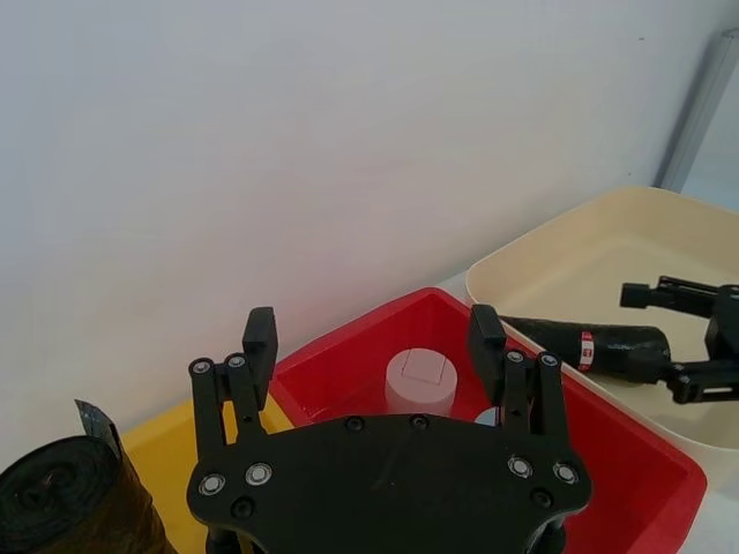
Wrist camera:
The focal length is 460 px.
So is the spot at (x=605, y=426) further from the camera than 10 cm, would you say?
yes
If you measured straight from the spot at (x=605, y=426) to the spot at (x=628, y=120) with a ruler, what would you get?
Looks like 52.3 cm.
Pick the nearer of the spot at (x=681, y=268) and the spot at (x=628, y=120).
Going with the spot at (x=681, y=268).
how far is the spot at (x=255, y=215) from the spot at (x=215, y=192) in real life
Roughly 4.0 cm.
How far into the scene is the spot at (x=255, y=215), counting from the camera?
The depth is 37.1 cm.
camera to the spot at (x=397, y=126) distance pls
Roughly 41.3 cm.
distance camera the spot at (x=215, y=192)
Somewhere near 34.1 cm.
